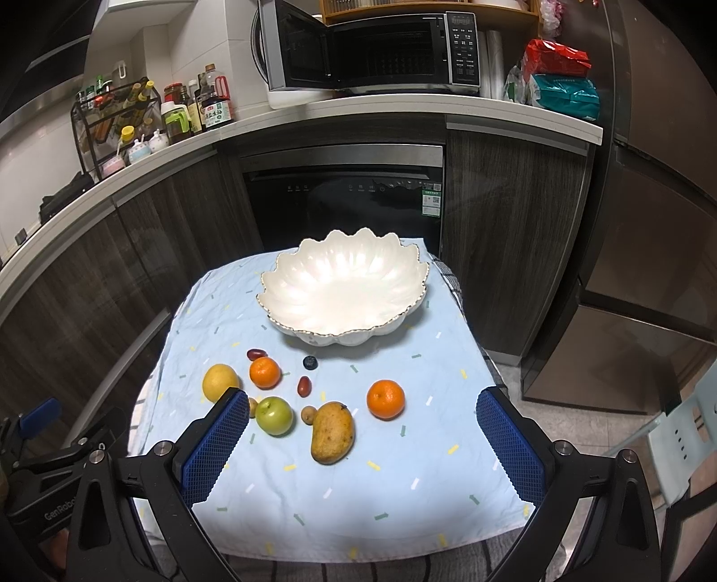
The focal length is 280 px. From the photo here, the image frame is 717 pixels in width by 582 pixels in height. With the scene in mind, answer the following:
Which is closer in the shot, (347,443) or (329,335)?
(347,443)

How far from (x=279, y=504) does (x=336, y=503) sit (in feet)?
0.215

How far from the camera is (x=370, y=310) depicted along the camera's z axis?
1.523 feet

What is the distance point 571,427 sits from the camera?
675 mm

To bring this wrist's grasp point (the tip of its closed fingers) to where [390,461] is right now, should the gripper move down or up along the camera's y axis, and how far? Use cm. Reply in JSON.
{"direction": "down", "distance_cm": 13.8}

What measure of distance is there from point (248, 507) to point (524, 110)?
74.7 cm

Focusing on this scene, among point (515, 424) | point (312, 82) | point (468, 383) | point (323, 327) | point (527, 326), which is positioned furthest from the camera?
point (527, 326)

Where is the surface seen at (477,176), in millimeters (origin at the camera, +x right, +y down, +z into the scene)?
(248, -285, 510)

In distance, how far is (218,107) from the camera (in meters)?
0.610

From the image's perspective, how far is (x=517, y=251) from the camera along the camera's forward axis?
58.8cm

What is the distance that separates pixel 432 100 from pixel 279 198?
1.676 feet

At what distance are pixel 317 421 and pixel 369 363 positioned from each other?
12.2 centimetres

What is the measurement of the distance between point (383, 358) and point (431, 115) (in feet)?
1.598

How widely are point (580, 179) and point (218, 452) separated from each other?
27.21 inches

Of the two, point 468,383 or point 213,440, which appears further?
point 468,383

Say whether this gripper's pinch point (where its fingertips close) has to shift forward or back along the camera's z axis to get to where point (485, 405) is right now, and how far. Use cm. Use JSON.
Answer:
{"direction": "back", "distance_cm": 3.1}

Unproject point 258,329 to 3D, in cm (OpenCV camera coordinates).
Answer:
(-18.2, 3.7, 46.1)

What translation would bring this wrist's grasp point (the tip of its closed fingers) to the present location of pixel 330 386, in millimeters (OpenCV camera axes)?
(-45, 70, 239)

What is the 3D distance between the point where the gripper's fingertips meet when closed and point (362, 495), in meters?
0.206

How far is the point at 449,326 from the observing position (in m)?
0.418

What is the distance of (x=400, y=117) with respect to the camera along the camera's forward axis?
479mm

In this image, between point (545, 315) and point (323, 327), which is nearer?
point (323, 327)

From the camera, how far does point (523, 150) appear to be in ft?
1.395

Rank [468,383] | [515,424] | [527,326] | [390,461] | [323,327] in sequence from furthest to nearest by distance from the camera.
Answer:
[527,326] > [323,327] > [468,383] > [390,461] > [515,424]

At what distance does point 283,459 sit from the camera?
289 millimetres

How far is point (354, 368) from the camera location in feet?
1.271

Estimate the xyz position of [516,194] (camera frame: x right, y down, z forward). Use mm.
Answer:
(337, -249, 498)
